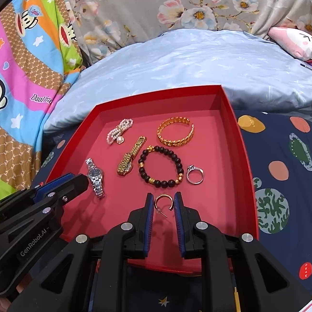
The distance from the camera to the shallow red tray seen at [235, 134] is 14 cm.
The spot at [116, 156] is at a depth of 23 cm.
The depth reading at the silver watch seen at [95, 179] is 20 cm.
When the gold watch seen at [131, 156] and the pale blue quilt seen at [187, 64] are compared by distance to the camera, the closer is the gold watch.
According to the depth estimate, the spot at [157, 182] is 17 cm from the camera.
